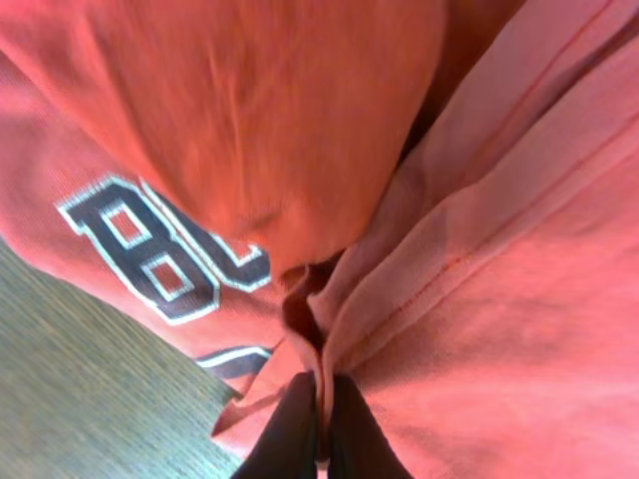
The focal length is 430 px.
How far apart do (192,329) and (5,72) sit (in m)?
0.084

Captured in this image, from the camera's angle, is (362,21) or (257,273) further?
(257,273)

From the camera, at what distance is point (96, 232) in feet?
0.380

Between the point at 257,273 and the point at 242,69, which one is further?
the point at 257,273

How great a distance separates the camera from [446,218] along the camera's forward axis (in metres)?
0.094

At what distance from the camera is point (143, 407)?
5.96 inches

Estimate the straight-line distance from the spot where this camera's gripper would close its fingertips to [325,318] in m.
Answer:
0.017

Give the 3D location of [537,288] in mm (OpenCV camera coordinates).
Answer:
(50, 11, 98)

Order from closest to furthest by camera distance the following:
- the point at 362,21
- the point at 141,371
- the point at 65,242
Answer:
the point at 362,21
the point at 65,242
the point at 141,371

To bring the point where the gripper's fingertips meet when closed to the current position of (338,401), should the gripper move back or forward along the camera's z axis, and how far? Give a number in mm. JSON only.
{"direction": "back", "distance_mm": 17}

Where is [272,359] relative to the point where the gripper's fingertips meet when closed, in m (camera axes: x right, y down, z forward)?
(-0.014, 0.000, 0.029)

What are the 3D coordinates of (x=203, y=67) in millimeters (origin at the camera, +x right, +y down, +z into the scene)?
(-25, -38, 94)

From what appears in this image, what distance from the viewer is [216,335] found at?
120 mm

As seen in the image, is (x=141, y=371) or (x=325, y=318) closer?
(x=325, y=318)

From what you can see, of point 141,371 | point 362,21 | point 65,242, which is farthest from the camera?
point 141,371

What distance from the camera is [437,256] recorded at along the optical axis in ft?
0.315

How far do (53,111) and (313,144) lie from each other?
74 millimetres

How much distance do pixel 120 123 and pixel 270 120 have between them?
37 millimetres

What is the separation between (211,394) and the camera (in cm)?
14.9

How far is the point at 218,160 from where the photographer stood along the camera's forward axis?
97mm

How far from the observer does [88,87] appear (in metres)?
0.102

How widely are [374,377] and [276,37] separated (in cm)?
7.9

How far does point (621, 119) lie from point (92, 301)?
0.508 ft

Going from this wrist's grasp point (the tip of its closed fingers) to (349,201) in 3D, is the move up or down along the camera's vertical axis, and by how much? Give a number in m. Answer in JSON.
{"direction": "up", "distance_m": 0.042}

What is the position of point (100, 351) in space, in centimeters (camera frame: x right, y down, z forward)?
(-7.5, 3.8, 14.7)

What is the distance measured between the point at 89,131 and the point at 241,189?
0.141ft

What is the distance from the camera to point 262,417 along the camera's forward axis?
13.1 centimetres
